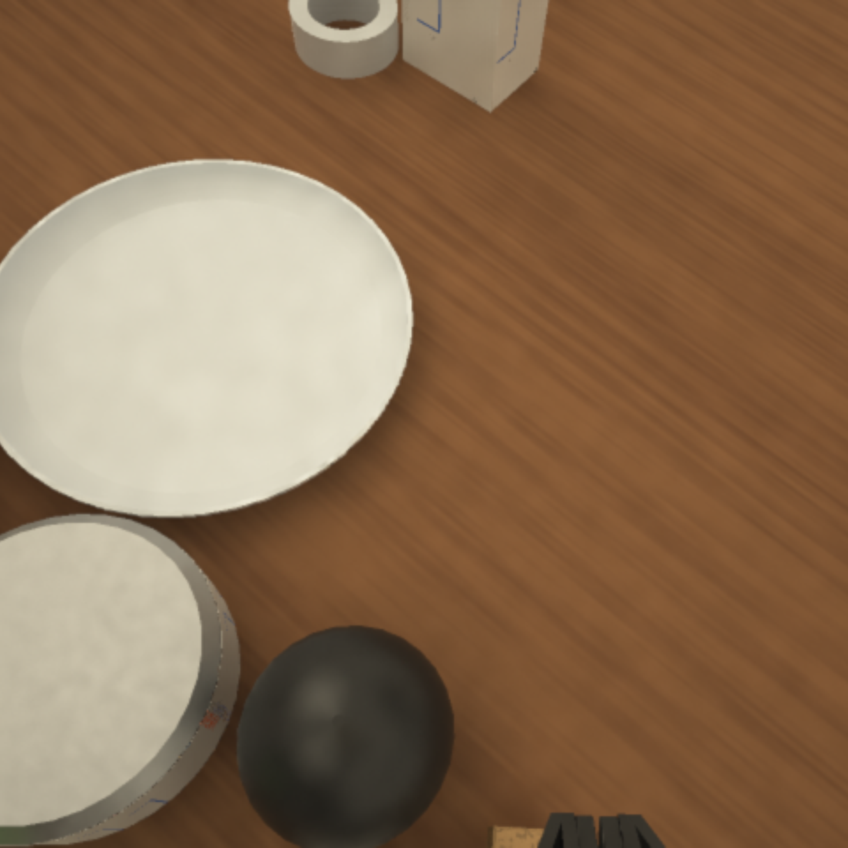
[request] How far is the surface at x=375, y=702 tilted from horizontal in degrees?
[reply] approximately 21°
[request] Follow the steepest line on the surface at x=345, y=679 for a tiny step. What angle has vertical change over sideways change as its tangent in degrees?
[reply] approximately 22°
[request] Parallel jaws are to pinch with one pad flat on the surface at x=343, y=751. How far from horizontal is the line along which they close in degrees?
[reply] approximately 78°
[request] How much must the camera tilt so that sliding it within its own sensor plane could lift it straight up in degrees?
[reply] approximately 63°
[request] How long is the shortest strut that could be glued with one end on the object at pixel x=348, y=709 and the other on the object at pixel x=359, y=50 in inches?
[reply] approximately 10.0in
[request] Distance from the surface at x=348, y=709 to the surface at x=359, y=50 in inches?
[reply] approximately 11.2in
